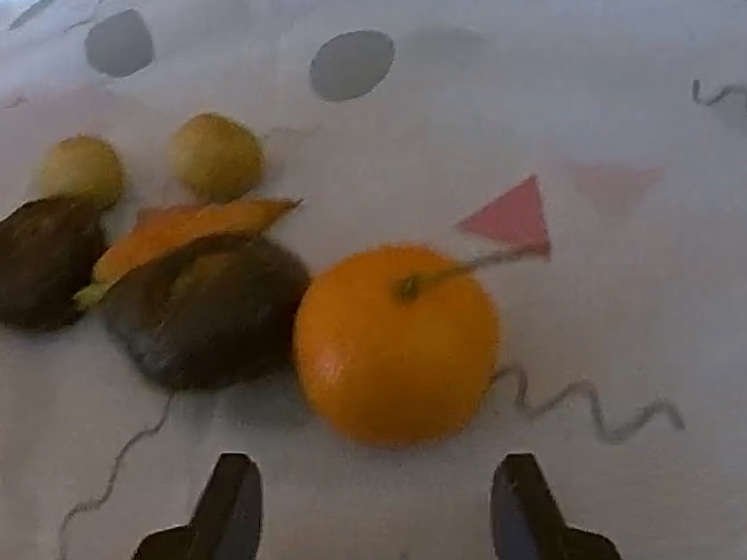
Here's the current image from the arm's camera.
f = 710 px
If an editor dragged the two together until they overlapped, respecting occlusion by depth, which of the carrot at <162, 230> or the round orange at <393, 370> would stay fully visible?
the round orange
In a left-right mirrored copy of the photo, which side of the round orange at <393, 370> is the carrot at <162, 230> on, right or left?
right
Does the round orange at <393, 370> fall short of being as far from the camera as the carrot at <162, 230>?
yes
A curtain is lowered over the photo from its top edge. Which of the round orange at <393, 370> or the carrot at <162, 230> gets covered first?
the carrot
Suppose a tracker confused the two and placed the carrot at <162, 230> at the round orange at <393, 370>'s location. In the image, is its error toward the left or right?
right
